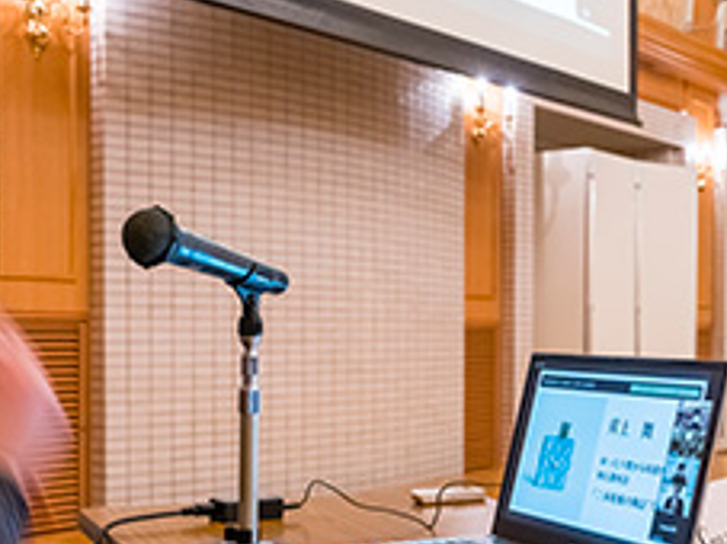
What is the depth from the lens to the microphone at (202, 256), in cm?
119.9
